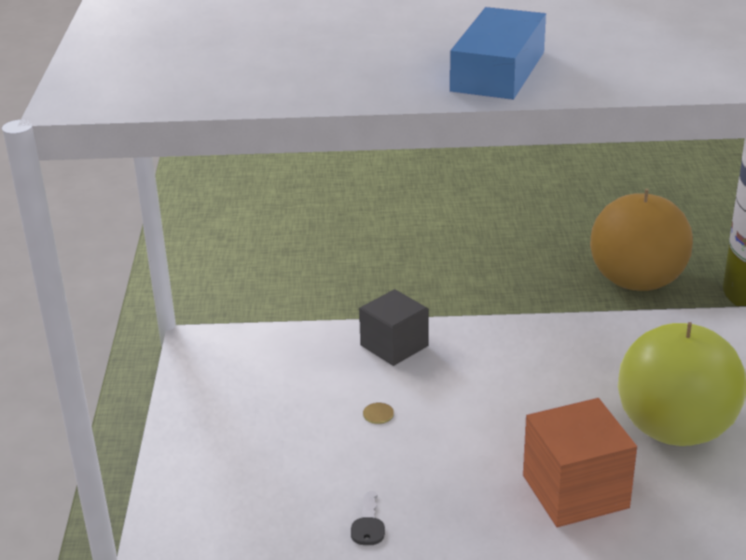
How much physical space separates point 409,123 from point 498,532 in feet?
0.913

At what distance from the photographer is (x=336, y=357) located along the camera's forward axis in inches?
33.02

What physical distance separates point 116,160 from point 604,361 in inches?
80.11

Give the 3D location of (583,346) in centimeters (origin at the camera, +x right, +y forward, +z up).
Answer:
(14.5, 84.1, -4.6)

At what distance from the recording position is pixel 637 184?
1067 millimetres

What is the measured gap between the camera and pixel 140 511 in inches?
28.21

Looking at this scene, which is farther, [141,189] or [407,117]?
[141,189]

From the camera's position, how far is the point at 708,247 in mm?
976

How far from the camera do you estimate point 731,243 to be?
35.36 inches

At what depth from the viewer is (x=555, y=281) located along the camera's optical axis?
0.941 m

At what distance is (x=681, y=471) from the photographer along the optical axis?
73.2 cm

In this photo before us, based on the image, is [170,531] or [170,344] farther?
[170,344]

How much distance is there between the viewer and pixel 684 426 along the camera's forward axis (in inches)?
28.21

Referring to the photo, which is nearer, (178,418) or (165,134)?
(165,134)

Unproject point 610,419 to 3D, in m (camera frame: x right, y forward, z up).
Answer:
(0.136, 0.702, -0.080)

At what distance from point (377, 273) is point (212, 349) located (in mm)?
166

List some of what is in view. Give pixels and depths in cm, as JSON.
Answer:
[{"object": "coin", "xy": [378, 413], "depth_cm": 78.3}, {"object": "cube", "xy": [393, 327], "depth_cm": 81.0}]

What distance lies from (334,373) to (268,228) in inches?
9.17
